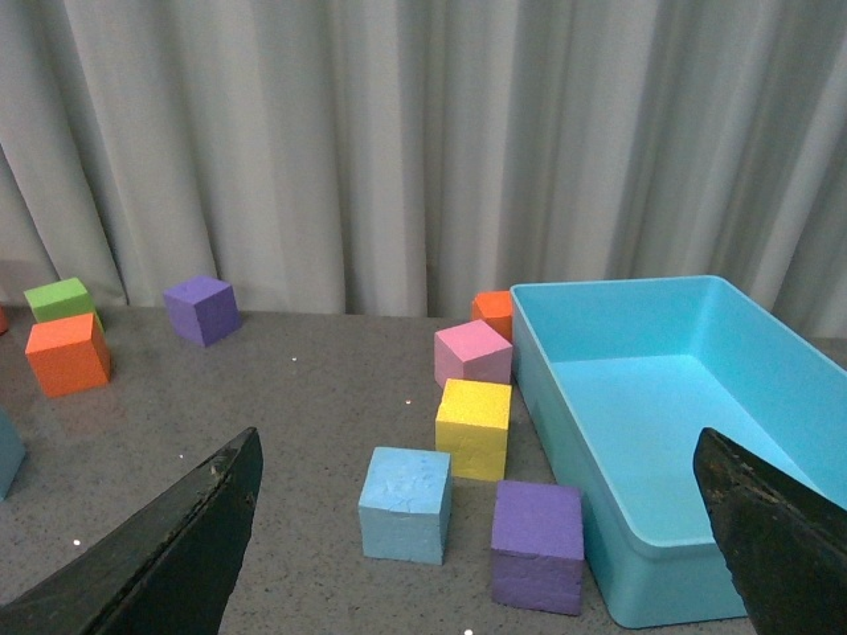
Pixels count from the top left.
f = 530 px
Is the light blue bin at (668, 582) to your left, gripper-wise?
no
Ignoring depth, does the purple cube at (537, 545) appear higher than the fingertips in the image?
no
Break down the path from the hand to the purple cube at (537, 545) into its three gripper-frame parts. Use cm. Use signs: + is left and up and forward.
[-6.3, -21.7, +14.1]
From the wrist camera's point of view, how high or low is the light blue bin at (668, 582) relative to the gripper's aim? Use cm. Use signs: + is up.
-21.8
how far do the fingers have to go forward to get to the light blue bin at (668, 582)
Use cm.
11.6
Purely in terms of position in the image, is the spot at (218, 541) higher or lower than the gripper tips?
lower
